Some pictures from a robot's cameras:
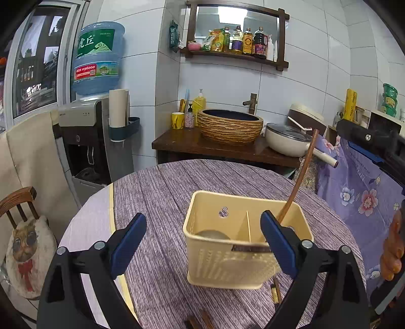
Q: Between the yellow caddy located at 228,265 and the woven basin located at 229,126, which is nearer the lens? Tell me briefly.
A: That would be the yellow caddy.
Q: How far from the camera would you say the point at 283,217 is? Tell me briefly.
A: Somewhere near 18.1 cm.
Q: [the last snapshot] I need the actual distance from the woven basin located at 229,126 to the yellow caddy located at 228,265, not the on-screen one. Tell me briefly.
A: 64.8 cm
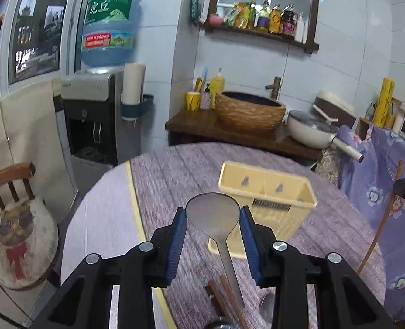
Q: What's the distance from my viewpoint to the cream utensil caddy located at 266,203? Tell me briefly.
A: It's about 23.1 cm away.
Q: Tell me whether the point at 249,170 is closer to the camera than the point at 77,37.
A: Yes
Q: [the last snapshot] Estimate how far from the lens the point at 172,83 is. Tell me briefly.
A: 85.3 cm, roughly.
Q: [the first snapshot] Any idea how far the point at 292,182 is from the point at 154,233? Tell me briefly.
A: ~50.2 cm
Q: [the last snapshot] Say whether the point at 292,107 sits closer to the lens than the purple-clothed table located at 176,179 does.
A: No
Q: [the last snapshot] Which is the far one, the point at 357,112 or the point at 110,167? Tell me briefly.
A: The point at 357,112 is more distant.
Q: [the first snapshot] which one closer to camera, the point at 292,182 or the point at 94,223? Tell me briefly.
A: the point at 94,223
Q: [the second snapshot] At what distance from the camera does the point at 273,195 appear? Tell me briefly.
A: It's roughly 29.8 cm from the lens.
